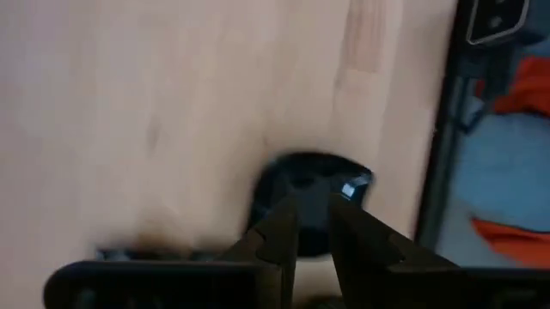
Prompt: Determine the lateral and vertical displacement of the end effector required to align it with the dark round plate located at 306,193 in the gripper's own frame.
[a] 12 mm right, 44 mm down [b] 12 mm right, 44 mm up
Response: [a] 12 mm right, 44 mm down

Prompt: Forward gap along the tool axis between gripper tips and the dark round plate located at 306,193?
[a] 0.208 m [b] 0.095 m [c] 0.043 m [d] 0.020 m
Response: [b] 0.095 m

